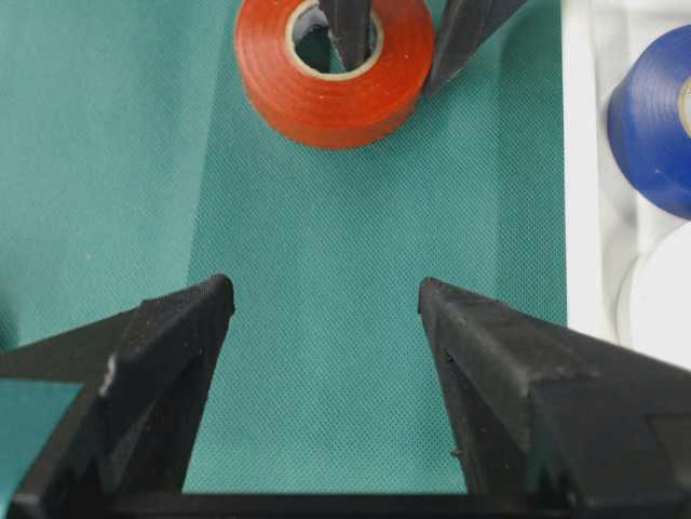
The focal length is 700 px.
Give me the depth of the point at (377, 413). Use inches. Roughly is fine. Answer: Approximately 10 inches.
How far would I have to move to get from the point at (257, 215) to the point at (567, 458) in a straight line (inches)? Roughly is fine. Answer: Approximately 8 inches.
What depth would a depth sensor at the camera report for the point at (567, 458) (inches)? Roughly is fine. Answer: Approximately 3 inches.
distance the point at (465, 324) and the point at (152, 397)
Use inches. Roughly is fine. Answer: Approximately 2 inches.
